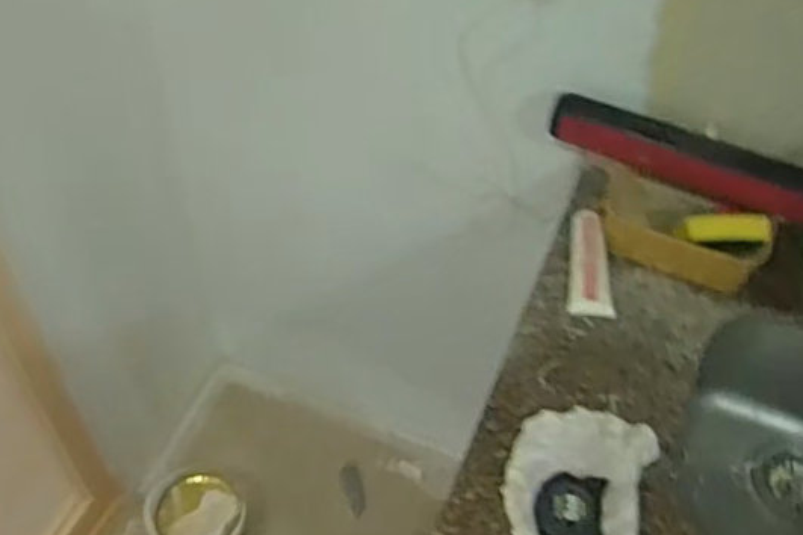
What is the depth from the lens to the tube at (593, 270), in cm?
105.2
